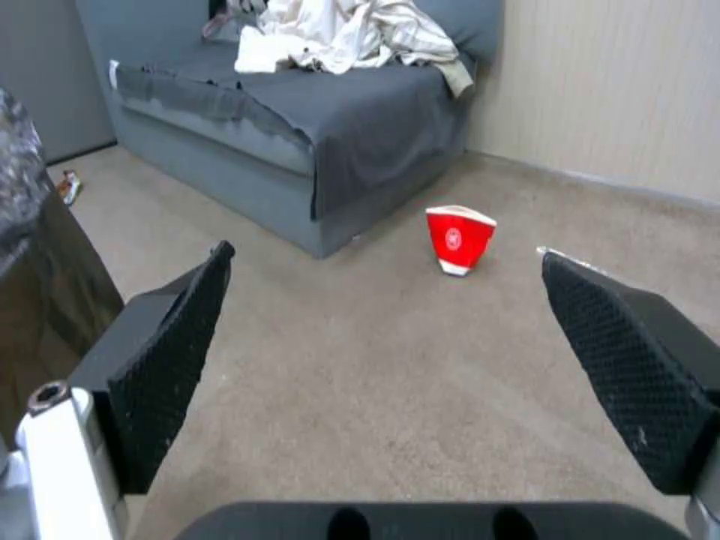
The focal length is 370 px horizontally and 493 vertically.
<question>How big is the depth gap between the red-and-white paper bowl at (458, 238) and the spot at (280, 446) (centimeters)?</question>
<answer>roughly 24.9 cm</answer>
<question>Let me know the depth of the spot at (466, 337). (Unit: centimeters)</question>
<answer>roughly 69.0 cm</answer>
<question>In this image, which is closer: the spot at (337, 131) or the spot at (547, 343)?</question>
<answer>the spot at (547, 343)</answer>
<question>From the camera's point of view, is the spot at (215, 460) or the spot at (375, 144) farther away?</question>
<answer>the spot at (375, 144)</answer>
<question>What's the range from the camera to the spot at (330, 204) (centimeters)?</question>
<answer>roughly 81.0 cm</answer>
